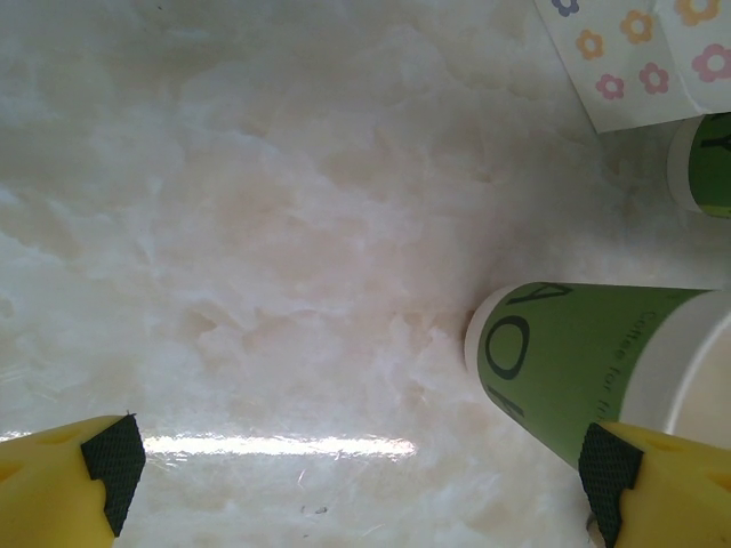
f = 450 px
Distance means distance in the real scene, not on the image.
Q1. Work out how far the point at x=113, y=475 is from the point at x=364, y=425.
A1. 14.3 centimetres

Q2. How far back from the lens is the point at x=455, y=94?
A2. 20.4 centimetres

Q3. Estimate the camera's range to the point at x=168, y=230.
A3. 17.0 centimetres

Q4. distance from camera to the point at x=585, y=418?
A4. 13.7 centimetres

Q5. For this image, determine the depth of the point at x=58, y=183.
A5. 15.5 centimetres

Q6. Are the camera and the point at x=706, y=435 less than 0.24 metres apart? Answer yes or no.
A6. yes

